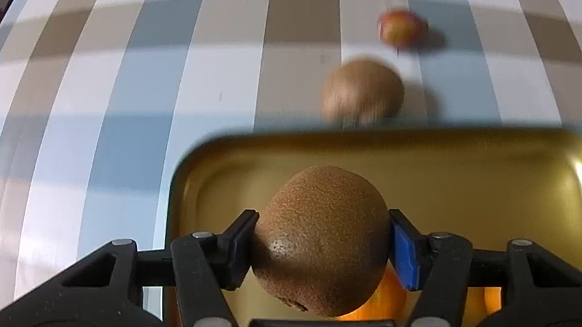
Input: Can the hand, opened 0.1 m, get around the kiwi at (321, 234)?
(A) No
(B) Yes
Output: (B) Yes
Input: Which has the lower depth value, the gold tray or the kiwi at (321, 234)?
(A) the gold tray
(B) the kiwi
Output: (B) the kiwi
